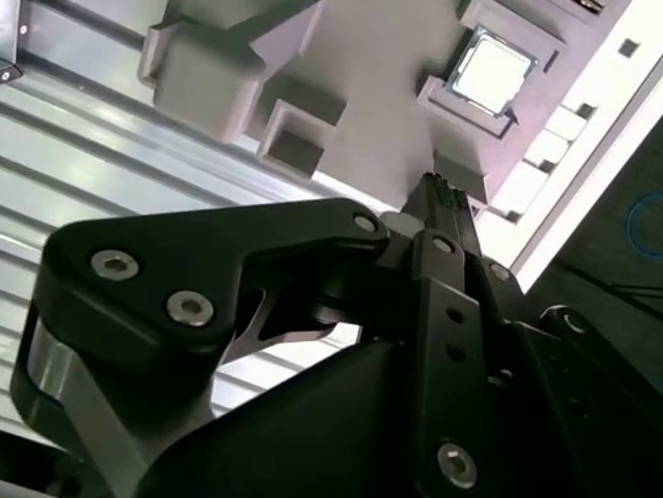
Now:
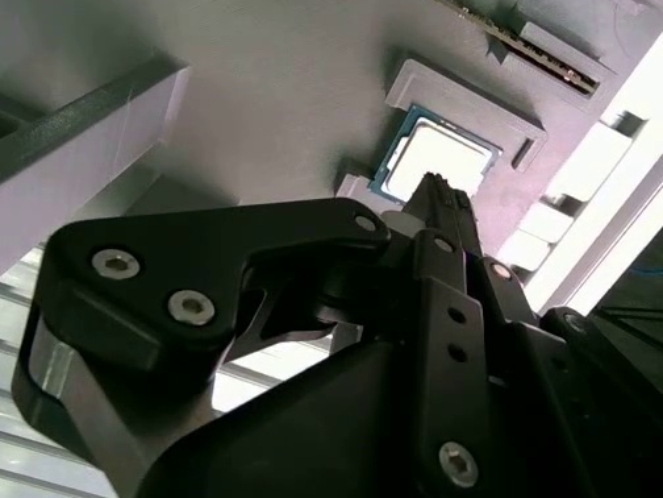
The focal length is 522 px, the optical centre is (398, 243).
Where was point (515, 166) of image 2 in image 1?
[545, 73]
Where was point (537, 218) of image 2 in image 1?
[559, 119]
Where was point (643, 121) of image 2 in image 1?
[637, 45]
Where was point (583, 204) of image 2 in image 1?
[593, 109]
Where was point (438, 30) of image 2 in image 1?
out of view
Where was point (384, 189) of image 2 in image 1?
[455, 87]
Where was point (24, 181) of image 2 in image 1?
[273, 35]
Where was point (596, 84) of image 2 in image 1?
[602, 7]
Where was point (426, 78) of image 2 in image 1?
[488, 6]
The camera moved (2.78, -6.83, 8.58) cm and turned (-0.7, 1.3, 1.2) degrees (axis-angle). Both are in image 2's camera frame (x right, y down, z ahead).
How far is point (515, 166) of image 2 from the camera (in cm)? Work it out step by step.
Same point in image 1: (545, 73)
Lens distortion: small
With the camera's turn undone = (545, 73) rotated by (0.7, -1.3, -1.2) degrees = (529, 64)
Shift in y = 64 - 166 = -102 px
Pixels from centre = 64 - 243 = -179 px
Depth = (focal length * move down - pixels from centre * move ahead) / shift = (522 * (-6.83) - (-179) * 8.58) / (-102) = (-3565.26 - (-1535.82)) / (-102) = -2029.44 / (-102) = 19.9 cm
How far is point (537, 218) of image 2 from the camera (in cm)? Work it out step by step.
Same point in image 1: (559, 119)
Lens distortion: small
With the camera's turn undone = (559, 119) rotated by (0.7, -1.3, -1.2) degrees = (544, 110)
Shift in y = 110 - 218 = -108 px
Pixels from centre = 110 - 243 = -133 px
Depth = (focal length * move down - pixels from centre * move ahead) / shift = (522 * (-6.83) - (-133) * 8.58) / (-108) = (-3565.26 - (-1141.14)) / (-108) = -2424.12 / (-108) = 22.4 cm
